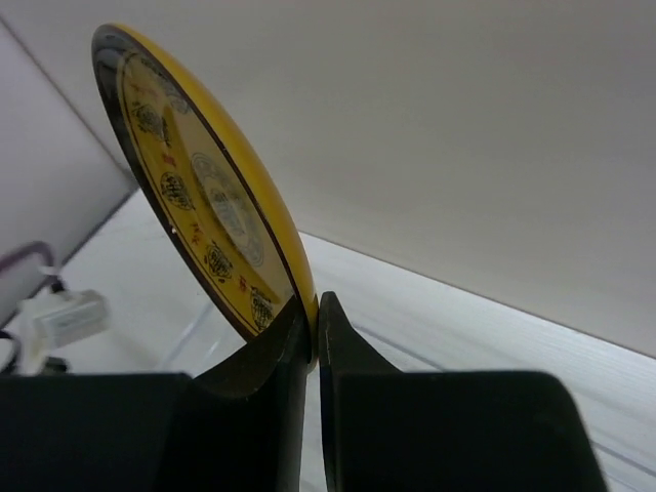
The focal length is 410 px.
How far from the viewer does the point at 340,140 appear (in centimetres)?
35.0

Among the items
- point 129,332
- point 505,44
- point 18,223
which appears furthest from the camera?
point 18,223

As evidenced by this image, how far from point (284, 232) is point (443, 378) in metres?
0.086

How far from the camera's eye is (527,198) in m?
0.292

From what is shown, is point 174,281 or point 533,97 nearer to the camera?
point 533,97

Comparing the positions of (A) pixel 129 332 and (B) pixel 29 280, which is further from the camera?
(B) pixel 29 280

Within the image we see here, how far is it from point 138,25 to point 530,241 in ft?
1.289

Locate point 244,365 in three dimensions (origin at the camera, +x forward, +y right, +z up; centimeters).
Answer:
(8.2, -1.7, -2.4)

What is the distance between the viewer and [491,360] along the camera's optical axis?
0.391m

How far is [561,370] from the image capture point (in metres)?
0.372

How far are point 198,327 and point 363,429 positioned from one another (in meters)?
0.487

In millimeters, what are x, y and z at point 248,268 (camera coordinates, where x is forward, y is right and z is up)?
(200, -40, -9)

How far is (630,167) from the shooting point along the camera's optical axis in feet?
0.756

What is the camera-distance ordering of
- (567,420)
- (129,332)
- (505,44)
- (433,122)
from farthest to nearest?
(129,332) → (433,122) → (505,44) → (567,420)

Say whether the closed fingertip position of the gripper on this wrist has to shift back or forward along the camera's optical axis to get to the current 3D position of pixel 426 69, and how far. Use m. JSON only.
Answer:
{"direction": "forward", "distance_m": 0.101}

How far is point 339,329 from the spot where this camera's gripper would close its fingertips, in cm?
4.6

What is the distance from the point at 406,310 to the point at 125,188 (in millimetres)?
574

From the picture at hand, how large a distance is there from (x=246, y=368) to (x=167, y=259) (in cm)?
51.9

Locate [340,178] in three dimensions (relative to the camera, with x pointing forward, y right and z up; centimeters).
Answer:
(39.6, 1.0, 6.8)

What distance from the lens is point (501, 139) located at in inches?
10.33

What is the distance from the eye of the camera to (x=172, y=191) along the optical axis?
0.202m

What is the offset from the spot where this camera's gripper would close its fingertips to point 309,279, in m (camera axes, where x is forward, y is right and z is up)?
(-0.028, -0.001, 0.010)

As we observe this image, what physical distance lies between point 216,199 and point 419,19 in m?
0.153

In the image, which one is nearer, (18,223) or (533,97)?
(533,97)

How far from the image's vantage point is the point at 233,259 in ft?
0.675

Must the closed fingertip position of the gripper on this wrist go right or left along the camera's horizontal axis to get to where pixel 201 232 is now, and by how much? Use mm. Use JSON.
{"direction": "left", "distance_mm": 61}

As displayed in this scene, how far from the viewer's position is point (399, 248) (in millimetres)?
446
